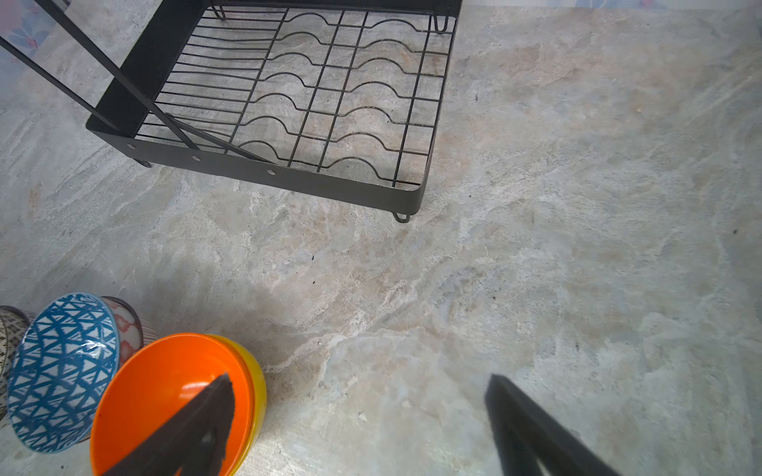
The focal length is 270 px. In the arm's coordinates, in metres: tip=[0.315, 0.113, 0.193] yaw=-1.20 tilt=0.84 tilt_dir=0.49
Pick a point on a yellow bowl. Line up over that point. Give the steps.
Yellow bowl: pixel (255, 371)
Going straight down, the gripper lands at: (381, 361)
Gap right in the picture ≈ -0.100 m
Gap up in the picture ≈ -0.004 m
Picture right, in the arm's axes = (cos(yaw), sin(yaw)) = (cos(-1.20), sin(-1.20)) = (0.362, -0.932)
Picture up, in the arm's axes = (-sin(yaw), cos(yaw)) = (0.932, 0.362)
Move = gap right * picture right + gap up * picture up = -0.100 * (0.362, -0.932) + (-0.004) * (0.932, 0.362) = (-0.040, 0.092) m
Target = tip + move = (0.315, 0.113) + (-0.040, 0.092) = (0.275, 0.205) m
Distance to move = sqrt((-0.040)^2 + 0.092^2) = 0.100 m
Lined up before moving (within 0.02 m)? 0.100 >= 0.02, so no
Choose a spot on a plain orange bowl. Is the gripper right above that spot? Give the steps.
Plain orange bowl: pixel (178, 364)
Going straight down, the gripper lands at: (381, 361)
Gap right in the picture ≈ -0.165 m
Gap up in the picture ≈ 0.001 m
Picture right, in the arm's axes = (cos(yaw), sin(yaw)) = (cos(-1.20), sin(-1.20)) = (0.362, -0.932)
Picture up, in the arm's axes = (-sin(yaw), cos(yaw)) = (0.932, 0.362)
Move = gap right * picture right + gap up * picture up = -0.165 * (0.362, -0.932) + 0.001 * (0.932, 0.362) = (-0.059, 0.154) m
Target = tip + move = (0.315, 0.113) + (-0.059, 0.154) = (0.256, 0.267) m
Distance to move = sqrt((-0.059)^2 + 0.154^2) = 0.165 m
Lined up (within 0.02 m)? 0.165 >= 0.02, so no
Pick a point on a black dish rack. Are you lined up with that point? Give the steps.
Black dish rack: pixel (292, 96)
Going straight down, the gripper lands at: (381, 361)
Gap right in the picture ≈ -0.113 m
Gap up in the picture ≈ 0.316 m
Picture right, in the arm's axes = (cos(yaw), sin(yaw)) = (cos(-1.20), sin(-1.20)) = (0.362, -0.932)
Picture up, in the arm's axes = (-sin(yaw), cos(yaw)) = (0.932, 0.362)
Move = gap right * picture right + gap up * picture up = -0.113 * (0.362, -0.932) + 0.316 * (0.932, 0.362) = (0.254, 0.220) m
Target = tip + move = (0.315, 0.113) + (0.254, 0.220) = (0.569, 0.333) m
Distance to move = sqrt(0.254^2 + 0.220^2) = 0.336 m
Lined up (within 0.02 m)? 0.336 >= 0.02, so no
